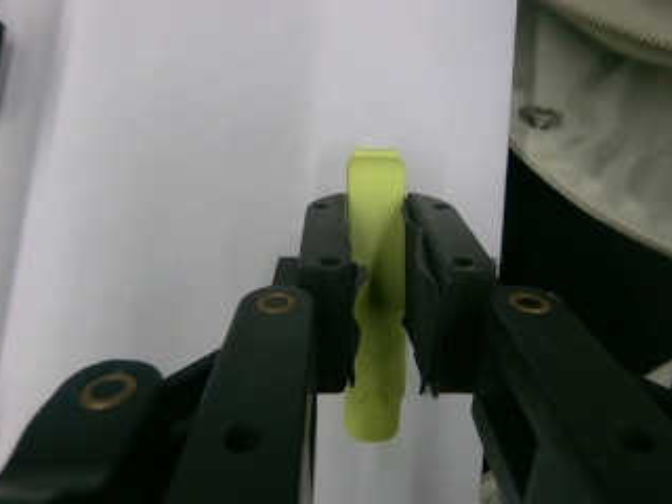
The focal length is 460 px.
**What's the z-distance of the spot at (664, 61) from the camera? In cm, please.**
About 15.2 cm.

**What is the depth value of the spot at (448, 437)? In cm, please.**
About 12.7 cm.

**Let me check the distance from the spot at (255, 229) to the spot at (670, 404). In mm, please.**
About 103 mm.

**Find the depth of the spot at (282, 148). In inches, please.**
About 5.3 in.

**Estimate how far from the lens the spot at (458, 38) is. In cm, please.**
About 14.0 cm.

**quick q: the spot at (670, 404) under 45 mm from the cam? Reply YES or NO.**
NO.

